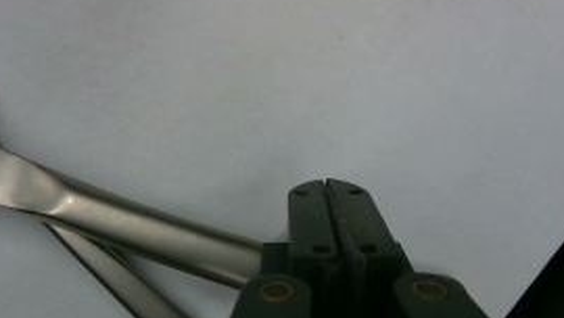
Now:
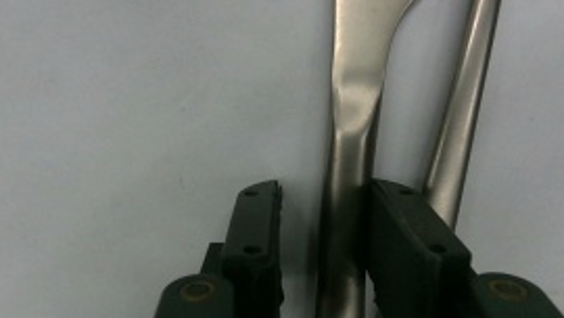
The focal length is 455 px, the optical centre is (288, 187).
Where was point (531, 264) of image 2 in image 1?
out of view
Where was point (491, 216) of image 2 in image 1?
out of view
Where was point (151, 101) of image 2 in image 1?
out of view
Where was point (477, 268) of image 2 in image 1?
on the gripper
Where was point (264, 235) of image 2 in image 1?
on the gripper
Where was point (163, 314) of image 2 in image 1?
on the gripper
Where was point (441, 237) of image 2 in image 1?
on the gripper
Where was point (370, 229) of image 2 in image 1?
on the gripper
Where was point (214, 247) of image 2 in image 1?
on the gripper
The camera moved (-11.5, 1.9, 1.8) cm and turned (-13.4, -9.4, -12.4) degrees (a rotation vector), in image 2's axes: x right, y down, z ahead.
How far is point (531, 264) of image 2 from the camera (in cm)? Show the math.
Same point in image 1: out of view, so can't triangulate
Depth by eye: about 11.2 cm
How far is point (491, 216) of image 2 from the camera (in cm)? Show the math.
Same point in image 1: out of view, so can't triangulate
Depth by eye: about 11.0 cm
